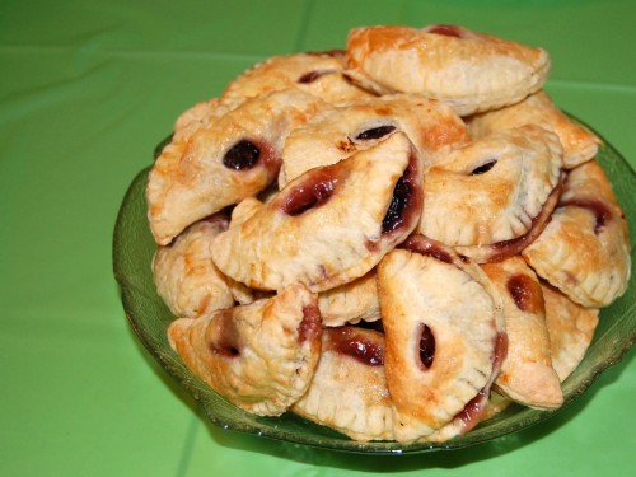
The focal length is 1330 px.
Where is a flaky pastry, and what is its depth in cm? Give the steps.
Location: (447, 64)
Opposite edges: (347, 51), (546, 76)
Size in the image = sqrt((546 - 347)^2 + (76 - 51)^2) = 201 px
Actual size: about 11.4 cm
Distance = focal length * actual size / size in the image = 1330 * 11.4 / 201 = 75.4 cm
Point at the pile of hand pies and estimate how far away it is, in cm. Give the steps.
Location: (387, 234)
Opposite edges: (158, 246), (623, 223)
Size in the image = sqrt((623 - 158)^2 + (246 - 223)^2) = 466 px
Actual size: about 24.5 cm
Distance = focal length * actual size / size in the image = 1330 * 24.5 / 466 = 69.9 cm
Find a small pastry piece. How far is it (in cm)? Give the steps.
Location: (327, 221)
Opposite edges: (228, 275), (421, 171)
Size in the image = sqrt((421 - 228)^2 + (275 - 171)^2) = 219 px
Actual size: about 11.0 cm
Distance = focal length * actual size / size in the image = 1330 * 11.0 / 219 = 66.8 cm
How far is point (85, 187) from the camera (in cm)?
96.2
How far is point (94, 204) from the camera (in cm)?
94.6
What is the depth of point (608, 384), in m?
0.773
